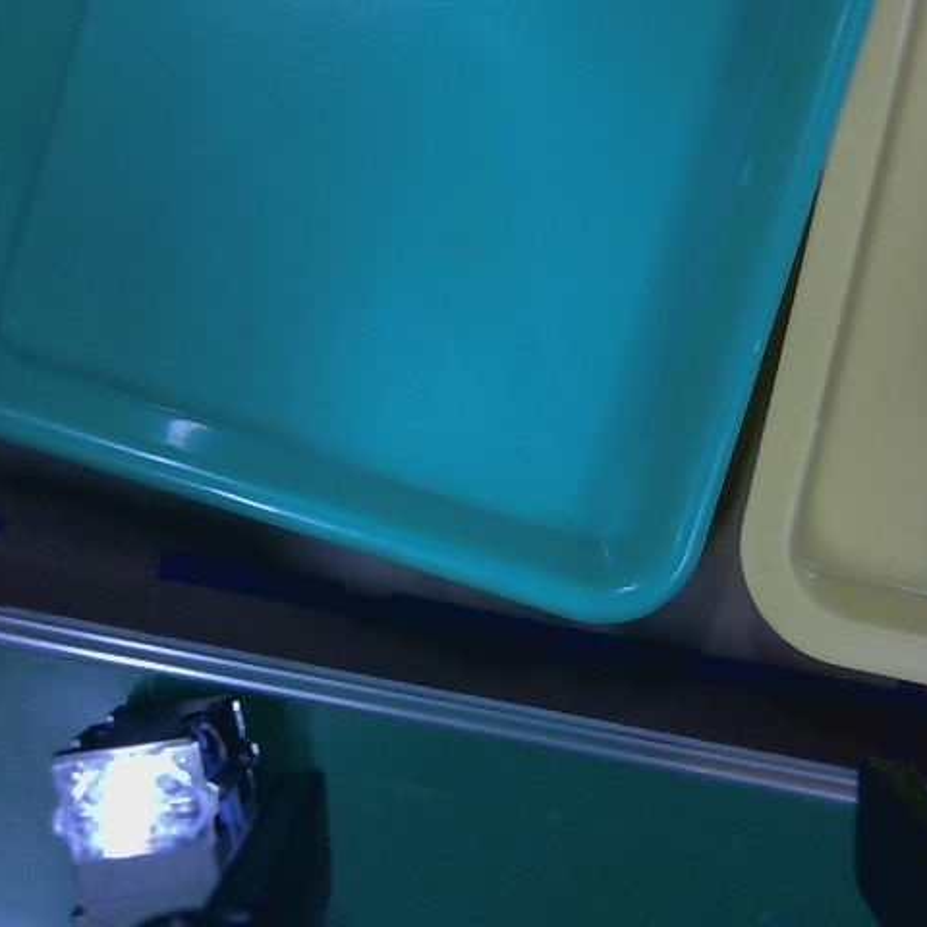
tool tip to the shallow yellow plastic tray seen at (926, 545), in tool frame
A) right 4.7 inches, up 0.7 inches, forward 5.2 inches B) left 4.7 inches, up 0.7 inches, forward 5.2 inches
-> A)
